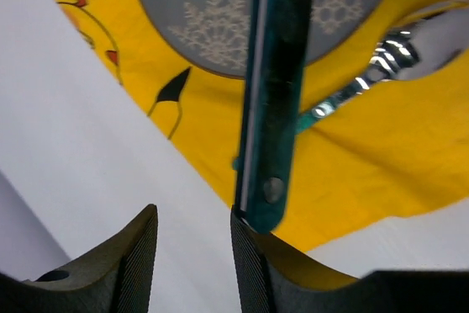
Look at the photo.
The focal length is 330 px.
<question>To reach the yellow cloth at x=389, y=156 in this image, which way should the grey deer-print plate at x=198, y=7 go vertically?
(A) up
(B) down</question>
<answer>B</answer>
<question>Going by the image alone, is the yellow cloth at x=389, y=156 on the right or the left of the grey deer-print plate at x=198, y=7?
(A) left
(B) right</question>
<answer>B</answer>
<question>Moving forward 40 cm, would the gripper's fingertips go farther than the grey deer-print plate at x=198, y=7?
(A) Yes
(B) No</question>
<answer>A</answer>
